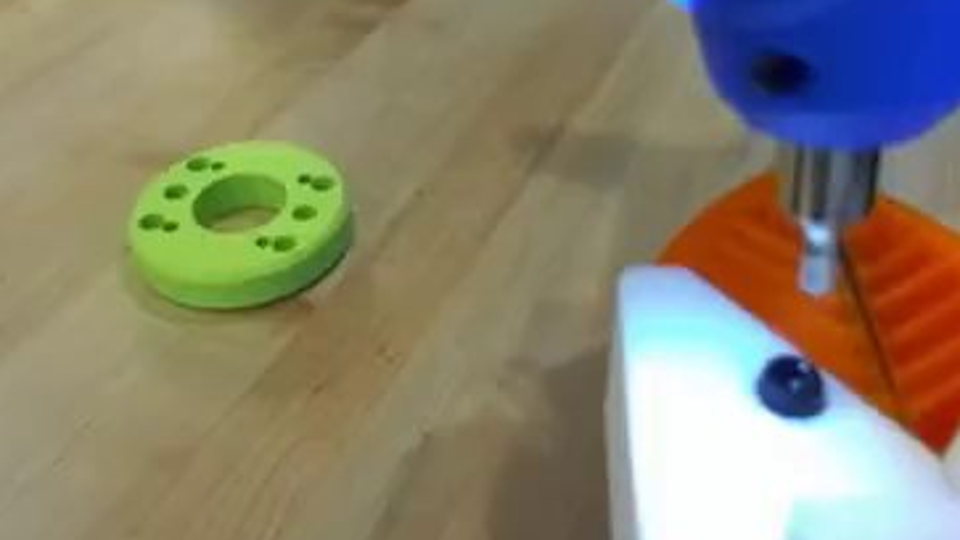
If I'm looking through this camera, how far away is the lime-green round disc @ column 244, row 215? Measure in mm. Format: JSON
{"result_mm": 420}
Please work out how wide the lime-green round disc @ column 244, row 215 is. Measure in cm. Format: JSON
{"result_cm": 8.4}
